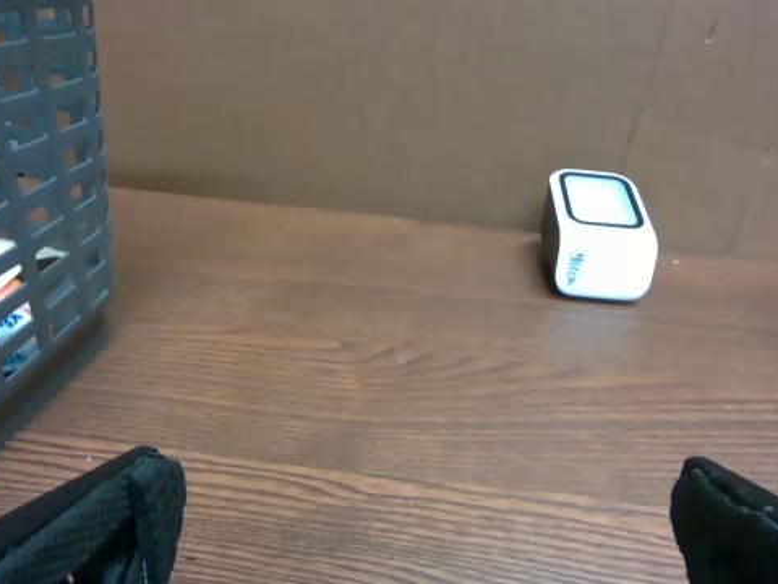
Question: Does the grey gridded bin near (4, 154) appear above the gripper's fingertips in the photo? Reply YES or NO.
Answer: YES.

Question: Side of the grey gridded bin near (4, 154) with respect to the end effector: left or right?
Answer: Left.

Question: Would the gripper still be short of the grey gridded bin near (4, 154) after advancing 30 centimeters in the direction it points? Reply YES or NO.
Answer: NO.

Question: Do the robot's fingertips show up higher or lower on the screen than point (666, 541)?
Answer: Higher.

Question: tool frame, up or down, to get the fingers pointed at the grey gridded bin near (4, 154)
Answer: Up.

